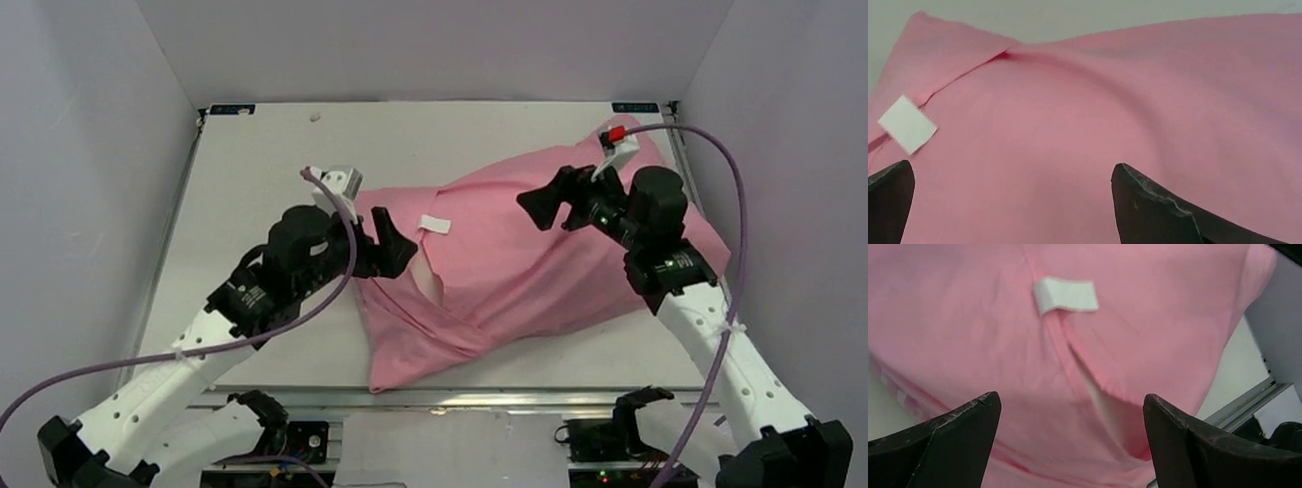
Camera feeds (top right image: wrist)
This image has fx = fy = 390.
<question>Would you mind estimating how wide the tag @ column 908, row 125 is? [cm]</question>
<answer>3.0 centimeters</answer>
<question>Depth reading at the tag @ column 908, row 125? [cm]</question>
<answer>30.1 centimeters</answer>
